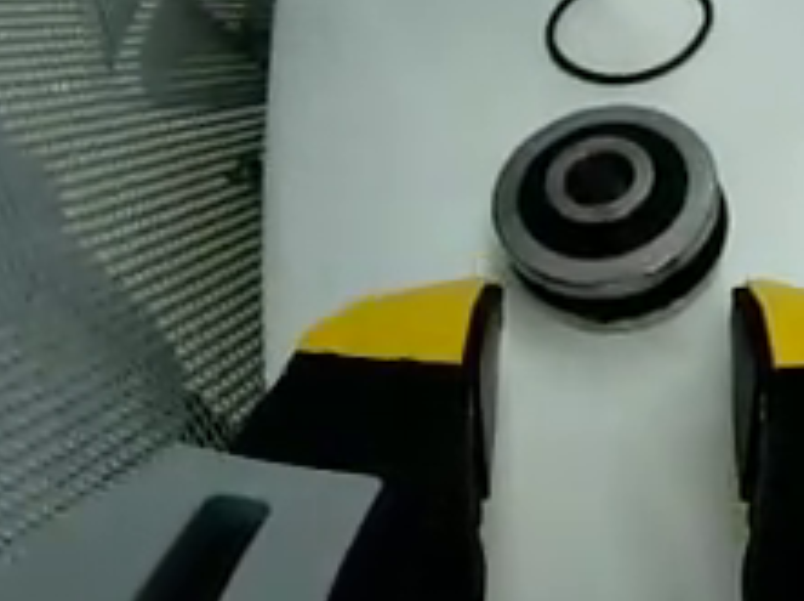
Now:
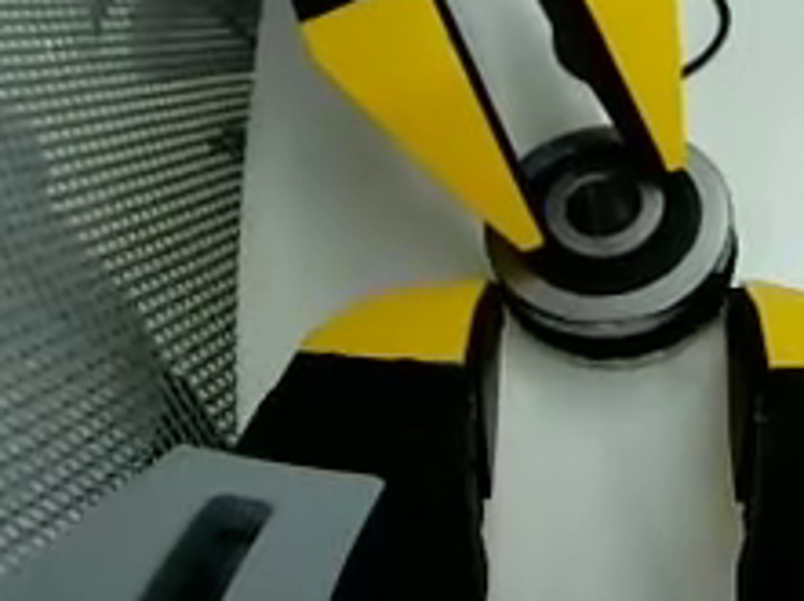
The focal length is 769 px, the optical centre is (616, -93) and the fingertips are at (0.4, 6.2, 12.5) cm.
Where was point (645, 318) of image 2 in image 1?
[641, 277]
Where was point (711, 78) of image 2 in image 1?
[697, 67]
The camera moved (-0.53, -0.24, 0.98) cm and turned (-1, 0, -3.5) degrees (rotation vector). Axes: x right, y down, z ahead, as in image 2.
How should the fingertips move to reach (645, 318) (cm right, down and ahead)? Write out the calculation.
In image 1: (641, 277)
Lens distortion: too large to triangulate
Estimated depth: about 10.6 cm
Right of the camera: about 0.4 cm
Down from the camera: about 6.3 cm
Offset = (right, down, depth) - fingertips = (0.4, 6.3, 10.6) - (0.4, 6.2, 12.5) = (0.0, 0.1, -1.9) cm
Between the fingers? yes
